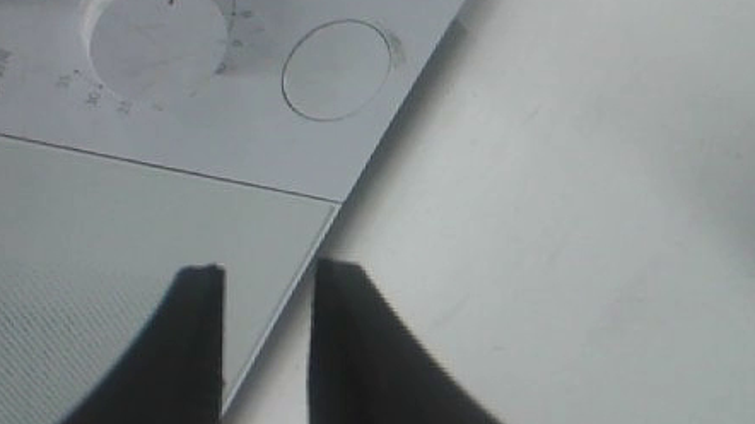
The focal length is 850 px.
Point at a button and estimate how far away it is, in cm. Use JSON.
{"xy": [337, 67], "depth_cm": 25.8}
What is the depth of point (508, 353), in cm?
23.6
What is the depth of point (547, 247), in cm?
23.3
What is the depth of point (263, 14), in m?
0.240
